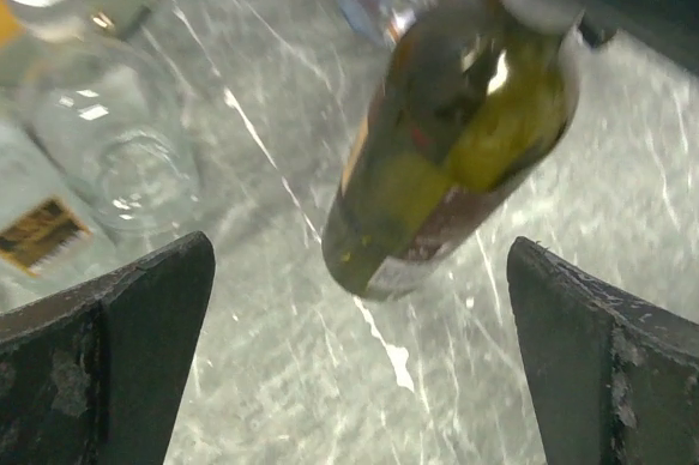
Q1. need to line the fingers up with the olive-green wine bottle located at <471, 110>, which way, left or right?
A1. right

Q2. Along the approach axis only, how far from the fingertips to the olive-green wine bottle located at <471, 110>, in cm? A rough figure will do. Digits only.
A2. 5

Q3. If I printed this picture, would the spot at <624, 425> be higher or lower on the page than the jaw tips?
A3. lower

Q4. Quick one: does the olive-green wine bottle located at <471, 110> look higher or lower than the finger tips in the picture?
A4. higher

